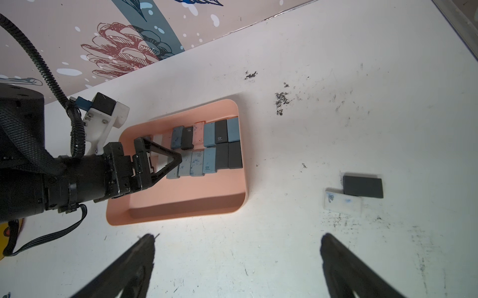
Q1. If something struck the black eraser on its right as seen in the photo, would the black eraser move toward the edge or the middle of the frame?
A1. the middle

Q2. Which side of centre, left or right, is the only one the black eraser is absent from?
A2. left

